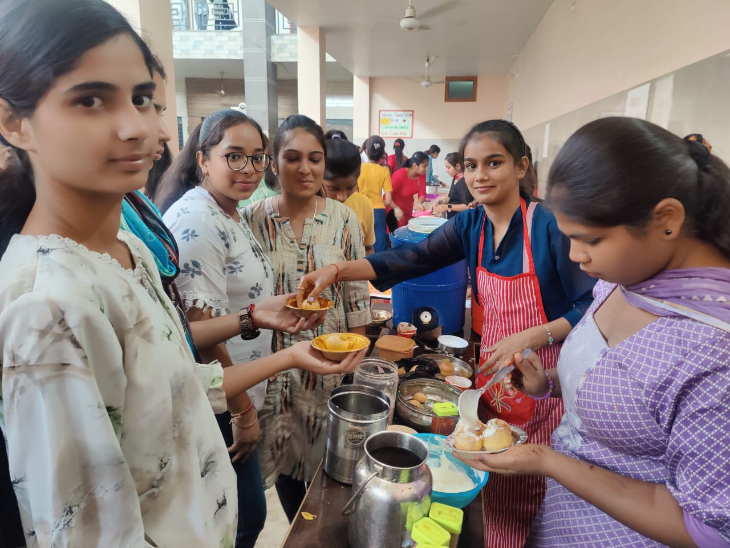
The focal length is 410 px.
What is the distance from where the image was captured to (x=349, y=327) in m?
2.00

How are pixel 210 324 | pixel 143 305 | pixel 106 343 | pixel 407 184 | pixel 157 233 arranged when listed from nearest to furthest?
pixel 106 343 → pixel 143 305 → pixel 157 233 → pixel 210 324 → pixel 407 184

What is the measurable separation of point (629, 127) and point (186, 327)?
3.82 feet

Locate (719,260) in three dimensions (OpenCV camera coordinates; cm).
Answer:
(74, -3, 87)

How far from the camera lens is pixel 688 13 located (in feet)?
6.87

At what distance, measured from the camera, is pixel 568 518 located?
1073 millimetres

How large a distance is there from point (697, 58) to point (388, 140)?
29.7 feet

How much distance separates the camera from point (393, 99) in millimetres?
10414

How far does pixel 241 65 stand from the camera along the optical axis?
1031 cm

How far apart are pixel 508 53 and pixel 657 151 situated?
801cm

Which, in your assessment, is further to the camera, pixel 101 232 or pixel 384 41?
pixel 384 41

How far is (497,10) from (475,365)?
5.41 metres

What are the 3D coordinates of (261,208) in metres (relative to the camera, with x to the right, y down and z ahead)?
(-0.48, -0.30, 1.91)

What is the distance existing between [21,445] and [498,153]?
1639 millimetres

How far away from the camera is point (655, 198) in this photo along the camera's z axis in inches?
33.0

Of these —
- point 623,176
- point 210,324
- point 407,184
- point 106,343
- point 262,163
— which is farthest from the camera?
point 407,184

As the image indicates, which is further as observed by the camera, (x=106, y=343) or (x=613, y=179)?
(x=613, y=179)

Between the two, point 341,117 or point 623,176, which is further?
point 341,117

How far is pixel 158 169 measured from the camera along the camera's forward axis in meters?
1.86

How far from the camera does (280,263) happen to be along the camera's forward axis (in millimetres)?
1808

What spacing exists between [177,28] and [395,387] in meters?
11.0

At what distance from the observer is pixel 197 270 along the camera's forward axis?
1366 mm

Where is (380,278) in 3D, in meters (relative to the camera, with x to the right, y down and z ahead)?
(0.07, 0.02, 1.88)
